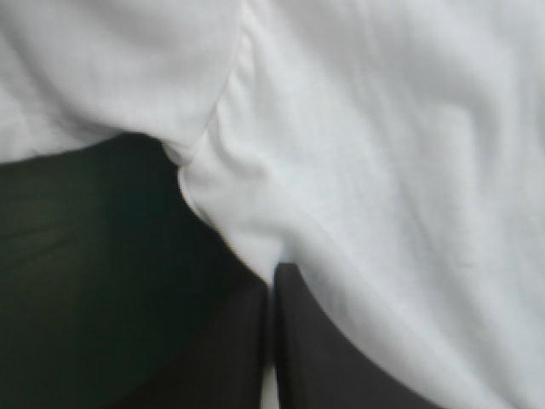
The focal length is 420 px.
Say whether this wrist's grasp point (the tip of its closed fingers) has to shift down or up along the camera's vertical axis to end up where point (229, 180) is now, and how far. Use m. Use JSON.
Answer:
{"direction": "up", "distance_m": 0.033}

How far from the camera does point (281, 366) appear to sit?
9.3cm

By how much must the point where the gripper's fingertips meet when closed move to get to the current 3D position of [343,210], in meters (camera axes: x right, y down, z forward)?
(0.022, -0.023, 0.014)

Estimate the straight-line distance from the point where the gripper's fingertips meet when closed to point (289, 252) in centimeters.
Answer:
1.4

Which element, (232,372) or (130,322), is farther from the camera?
(130,322)

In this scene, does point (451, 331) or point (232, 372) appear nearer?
point (232, 372)

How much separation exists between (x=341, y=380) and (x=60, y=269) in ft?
0.325

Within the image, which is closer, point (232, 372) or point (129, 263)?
point (232, 372)

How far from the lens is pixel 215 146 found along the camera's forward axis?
4.77 inches

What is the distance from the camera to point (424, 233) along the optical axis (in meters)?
0.140

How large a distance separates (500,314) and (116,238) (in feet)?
0.423

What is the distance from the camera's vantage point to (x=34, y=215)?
0.126m

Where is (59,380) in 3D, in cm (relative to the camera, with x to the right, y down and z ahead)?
(-6.8, 6.4, 13.8)

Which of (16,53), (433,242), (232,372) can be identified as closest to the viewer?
(232,372)

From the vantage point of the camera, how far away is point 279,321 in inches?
3.74

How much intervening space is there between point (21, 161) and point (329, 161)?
9.0 centimetres

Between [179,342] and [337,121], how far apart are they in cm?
8.8

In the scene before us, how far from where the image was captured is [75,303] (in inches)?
5.23

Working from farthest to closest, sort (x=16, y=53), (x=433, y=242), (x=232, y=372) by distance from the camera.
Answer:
1. (x=433, y=242)
2. (x=16, y=53)
3. (x=232, y=372)

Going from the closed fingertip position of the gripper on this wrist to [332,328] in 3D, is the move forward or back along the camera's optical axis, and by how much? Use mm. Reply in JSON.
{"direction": "back", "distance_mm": 36}

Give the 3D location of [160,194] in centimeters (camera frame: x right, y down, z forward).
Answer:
(-3.3, 0.3, 12.8)

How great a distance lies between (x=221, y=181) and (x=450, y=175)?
74 mm

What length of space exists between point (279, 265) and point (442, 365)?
0.073 metres

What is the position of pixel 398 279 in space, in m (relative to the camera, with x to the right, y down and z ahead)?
(0.043, 0.032, 0.142)

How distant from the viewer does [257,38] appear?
0.395ft

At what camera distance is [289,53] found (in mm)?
124

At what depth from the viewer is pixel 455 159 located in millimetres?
136
